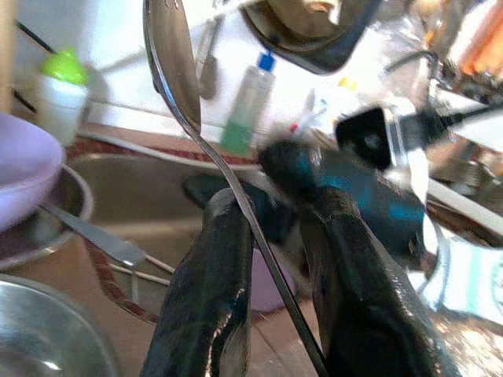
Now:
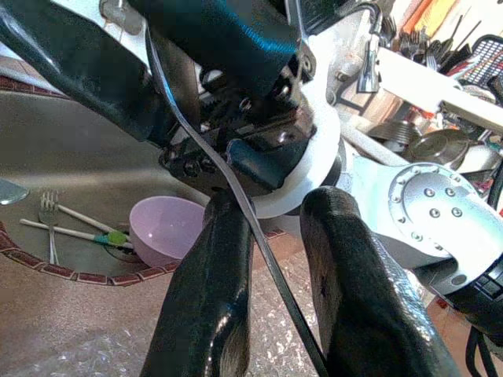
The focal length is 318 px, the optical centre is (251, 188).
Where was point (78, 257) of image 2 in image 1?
[156, 301]
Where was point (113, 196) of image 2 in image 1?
[184, 243]
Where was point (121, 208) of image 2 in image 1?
hidden
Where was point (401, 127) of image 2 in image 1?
[468, 168]
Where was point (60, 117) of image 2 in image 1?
[144, 173]
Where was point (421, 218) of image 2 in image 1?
out of view
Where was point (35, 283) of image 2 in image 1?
[140, 331]
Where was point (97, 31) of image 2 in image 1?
moved
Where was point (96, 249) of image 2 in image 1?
hidden
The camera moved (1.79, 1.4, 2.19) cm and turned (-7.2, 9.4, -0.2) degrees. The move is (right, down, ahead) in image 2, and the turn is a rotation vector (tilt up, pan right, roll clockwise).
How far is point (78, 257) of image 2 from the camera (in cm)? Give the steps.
In image 1: (156, 301)
Lens distortion: small
Without the rotation = (156, 301) rotated by (7.2, -9.4, 0.2) degrees = (100, 263)
Shift in x = 100 - 78 = 22 px
Pixels from centre = 100 - 251 = -151 px
Depth = (focal length * move right - pixels from centre * move ahead) / shift = (318 * 1.79 - (-151) * 2.19) / 22 = (569.22 - (-330.69)) / 22 = 899.91 / 22 = 40.9 cm
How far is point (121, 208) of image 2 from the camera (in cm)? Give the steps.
In image 1: hidden, so can't triangulate
Depth by eye ≈ 52.6 cm
